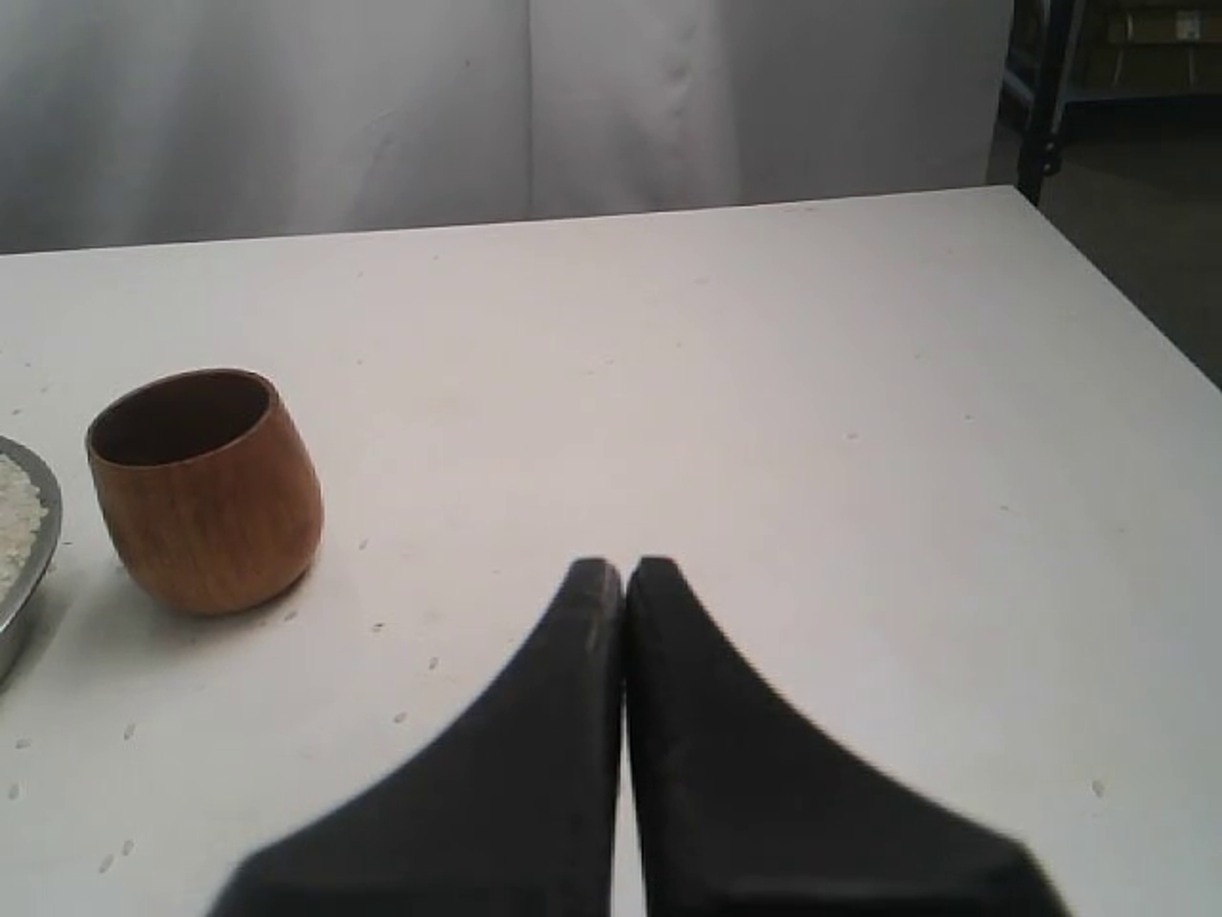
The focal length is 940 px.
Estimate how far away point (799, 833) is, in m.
0.060
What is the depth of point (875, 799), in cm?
6.6
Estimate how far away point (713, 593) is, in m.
0.367
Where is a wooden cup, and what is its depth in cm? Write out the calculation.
Pixel: (210, 497)
Edge pixels: (162, 378), (253, 604)
Apparent size = √((253 − 162)² + (604 − 378)²) = 244 px
True size ≈ 9.4 cm
Depth = focal length × true size ÷ apparent size = 940 × 9.4 ÷ 244 = 36.2 cm
